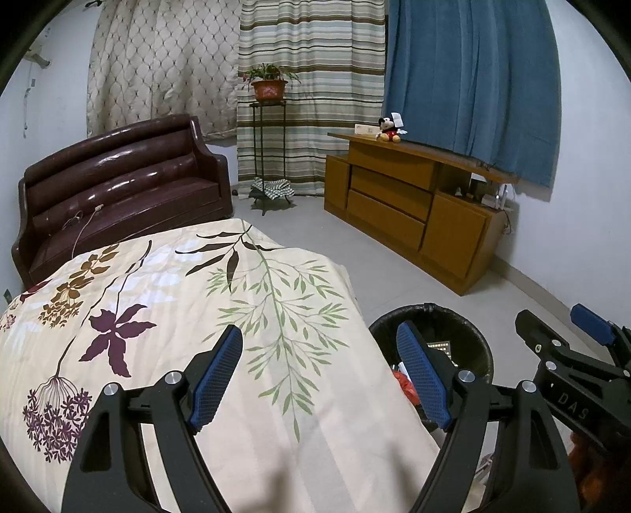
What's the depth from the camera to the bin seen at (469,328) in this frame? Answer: 39.3 centimetres.
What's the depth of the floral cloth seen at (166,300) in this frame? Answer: 28.9 centimetres.
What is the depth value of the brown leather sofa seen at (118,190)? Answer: 138.6 centimetres.
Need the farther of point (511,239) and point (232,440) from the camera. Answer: Point (511,239).
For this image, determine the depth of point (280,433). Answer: 16.8 centimetres.
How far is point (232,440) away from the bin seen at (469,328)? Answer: 43.7 centimetres.
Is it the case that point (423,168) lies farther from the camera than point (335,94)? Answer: No.
